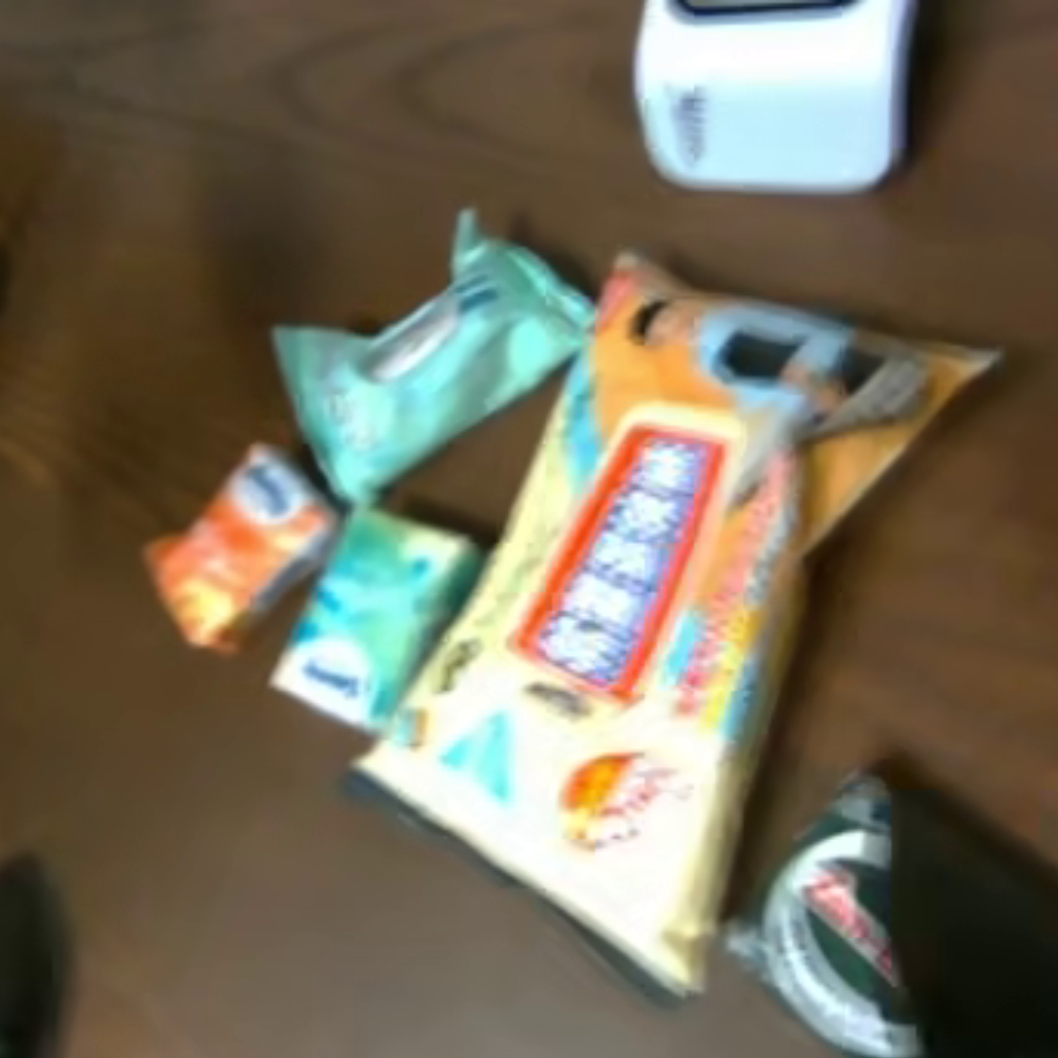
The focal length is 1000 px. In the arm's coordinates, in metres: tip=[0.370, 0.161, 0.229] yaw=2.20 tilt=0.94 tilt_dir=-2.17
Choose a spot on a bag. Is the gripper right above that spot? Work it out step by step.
Bag: pixel (661, 618)
Where the gripper would land: (768, 983)
Gap right in the image: about -0.014 m
Gap up in the image: about 0.097 m
Image right, in the arm's axes = (cos(yaw), sin(yaw)) = (cos(2.20), sin(2.20)) = (-0.589, 0.808)
Image up, in the arm's axes = (-sin(yaw), cos(yaw)) = (-0.808, -0.589)
Move = gap right * image right + gap up * image up = -0.014 * (-0.589, 0.808) + 0.097 * (-0.808, -0.589) = (-0.070, -0.068) m
New position = tip + move = (0.370, 0.161) + (-0.070, -0.068) = (0.300, 0.093) m
Distance to move = sqrt((-0.070)^2 + (-0.068)^2) = 0.098 m
Lined up (within 0.02 m)? 0.098 >= 0.02, so no
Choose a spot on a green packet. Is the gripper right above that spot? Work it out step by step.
Green packet: pixel (840, 923)
Where the gripper would land: (768, 983)
Gap right in the image: about 0.021 m
Gap up in the image: about 0.014 m
Image right, in the arm's axes = (cos(yaw), sin(yaw)) = (cos(2.20), sin(2.20)) = (-0.589, 0.808)
Image up, in the arm's axes = (-sin(yaw), cos(yaw)) = (-0.808, -0.589)
Move = gap right * image right + gap up * image up = 0.021 * (-0.589, 0.808) + 0.014 * (-0.808, -0.589) = (-0.024, 0.009) m
New position = tip + move = (0.370, 0.161) + (-0.024, 0.009) = (0.346, 0.170) m
Distance to move = sqrt((-0.024)^2 + 0.009^2) = 0.026 m
Lined up (within 0.02 m)? 0.026 >= 0.02, so no
